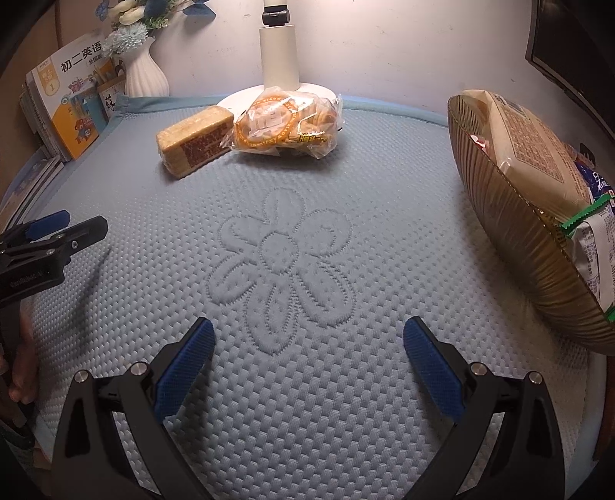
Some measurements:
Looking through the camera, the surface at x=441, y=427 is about 7.8 centimeters away.
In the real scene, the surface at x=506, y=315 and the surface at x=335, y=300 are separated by 11.2 centimeters, point to point.
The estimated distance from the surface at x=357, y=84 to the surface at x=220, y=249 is 33.2 centimeters.
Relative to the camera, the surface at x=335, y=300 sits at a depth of 12.1 centimeters.
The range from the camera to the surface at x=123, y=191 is 18.6 centimeters.
